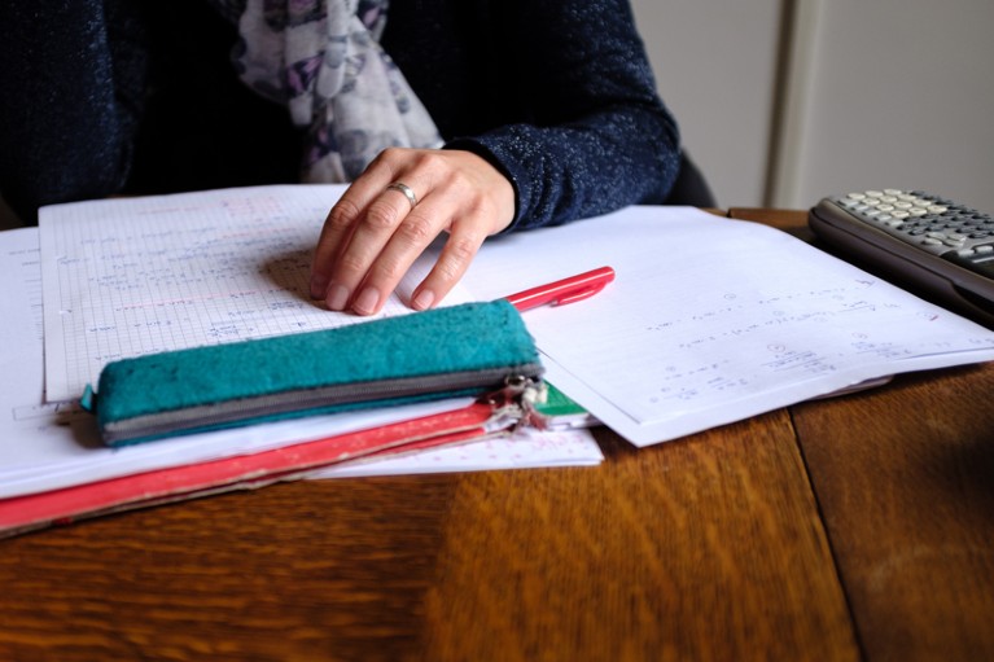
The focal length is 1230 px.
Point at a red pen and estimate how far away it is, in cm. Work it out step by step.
Position in the image: (564, 290)
Edge pixels: (512, 305), (613, 276)
Span in pixels = sqrt((613 - 512)**2 + (305 - 276)**2) = 105 px
Actual span ~ 5.5 cm
Depth = focal length * actual span / span in pixels = 1230 * 5.5 / 105 = 64.4 cm
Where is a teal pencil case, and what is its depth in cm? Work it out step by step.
Position in the image: (315, 373)
Edge pixels: (86, 404), (533, 342)
Span in pixels = sqrt((533 - 86)**2 + (404 - 342)**2) = 451 px
Actual span ~ 19.3 cm
Depth = focal length * actual span / span in pixels = 1230 * 19.3 / 451 = 52.6 cm
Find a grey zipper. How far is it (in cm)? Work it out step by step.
Position in the image: (310, 402)
Edge pixels: (104, 429), (539, 367)
Span in pixels = sqrt((539 - 104)**2 + (429 - 367)**2) = 439 px
Actual span ~ 18.7 cm
Depth = focal length * actual span / span in pixels = 1230 * 18.7 / 439 = 52.4 cm
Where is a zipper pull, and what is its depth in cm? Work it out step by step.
Position in the image: (519, 402)
Edge pixels: (481, 398), (544, 400)
Span in pixels = sqrt((544 - 481)**2 + (400 - 398)**2) = 63 px
Actual span ~ 2.8 cm
Depth = focal length * actual span / span in pixels = 1230 * 2.8 / 63 = 54.7 cm
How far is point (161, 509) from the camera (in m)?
0.507
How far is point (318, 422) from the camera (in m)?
0.529
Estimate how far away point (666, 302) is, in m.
0.646
